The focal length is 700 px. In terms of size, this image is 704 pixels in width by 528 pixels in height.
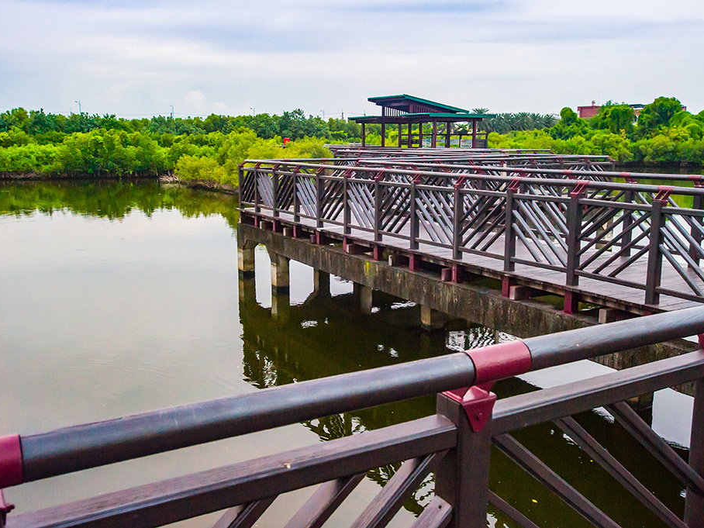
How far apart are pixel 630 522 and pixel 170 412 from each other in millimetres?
5825

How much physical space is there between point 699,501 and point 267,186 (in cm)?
1205

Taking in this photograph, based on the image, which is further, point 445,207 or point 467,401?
point 445,207

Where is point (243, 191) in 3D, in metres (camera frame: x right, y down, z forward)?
(-2.33, -1.56, 15.03)

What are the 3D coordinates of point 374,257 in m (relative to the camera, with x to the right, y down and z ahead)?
(0.32, -0.09, 9.94)

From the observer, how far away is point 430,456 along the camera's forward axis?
1639 mm

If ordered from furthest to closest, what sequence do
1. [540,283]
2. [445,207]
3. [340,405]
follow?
1. [445,207]
2. [540,283]
3. [340,405]

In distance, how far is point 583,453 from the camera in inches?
294

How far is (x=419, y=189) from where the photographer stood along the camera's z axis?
9.09 m

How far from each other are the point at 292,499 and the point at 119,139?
56.6 meters

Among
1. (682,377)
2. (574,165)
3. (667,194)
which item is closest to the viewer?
(682,377)

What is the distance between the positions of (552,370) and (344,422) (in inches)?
120

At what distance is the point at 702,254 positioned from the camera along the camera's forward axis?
5.74m

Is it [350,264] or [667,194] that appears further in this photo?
[350,264]

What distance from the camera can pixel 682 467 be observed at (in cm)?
218

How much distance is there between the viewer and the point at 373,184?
1003cm

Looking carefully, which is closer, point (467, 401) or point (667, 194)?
point (467, 401)

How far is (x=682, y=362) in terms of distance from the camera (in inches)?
83.1

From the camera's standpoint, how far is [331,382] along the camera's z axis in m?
1.48

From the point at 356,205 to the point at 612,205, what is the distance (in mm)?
4814

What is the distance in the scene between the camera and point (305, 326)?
12316 millimetres

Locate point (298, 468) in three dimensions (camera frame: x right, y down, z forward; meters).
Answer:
(-0.11, 0.43, 1.47)

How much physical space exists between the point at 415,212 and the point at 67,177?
52.0 m
